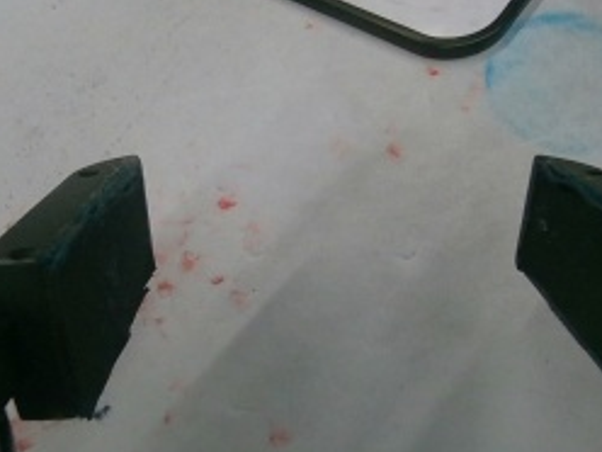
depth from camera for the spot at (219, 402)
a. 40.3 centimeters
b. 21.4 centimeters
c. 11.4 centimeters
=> c. 11.4 centimeters
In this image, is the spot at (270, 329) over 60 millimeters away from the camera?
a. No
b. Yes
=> b. Yes
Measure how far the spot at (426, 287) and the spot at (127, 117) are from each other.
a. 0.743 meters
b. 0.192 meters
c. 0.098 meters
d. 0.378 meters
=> c. 0.098 meters
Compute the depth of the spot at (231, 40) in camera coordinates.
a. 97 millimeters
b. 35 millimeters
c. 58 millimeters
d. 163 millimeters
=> d. 163 millimeters
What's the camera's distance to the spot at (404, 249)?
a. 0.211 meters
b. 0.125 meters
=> b. 0.125 meters
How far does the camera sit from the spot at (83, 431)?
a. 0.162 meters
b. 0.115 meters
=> b. 0.115 meters
